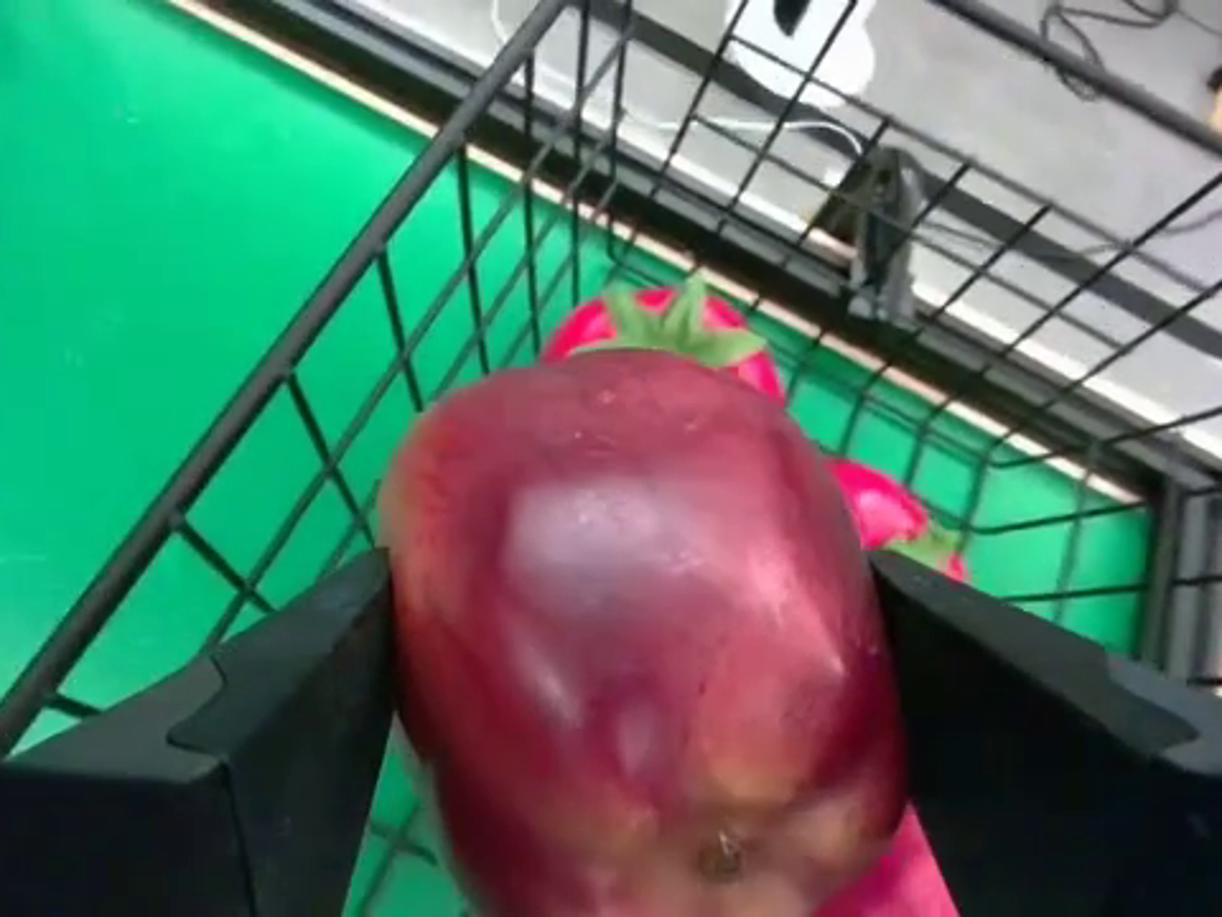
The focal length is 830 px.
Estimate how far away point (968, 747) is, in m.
0.08
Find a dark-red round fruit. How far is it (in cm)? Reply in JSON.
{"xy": [637, 635], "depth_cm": 8.1}
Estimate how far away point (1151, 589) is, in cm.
28.7
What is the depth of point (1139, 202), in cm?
168.4
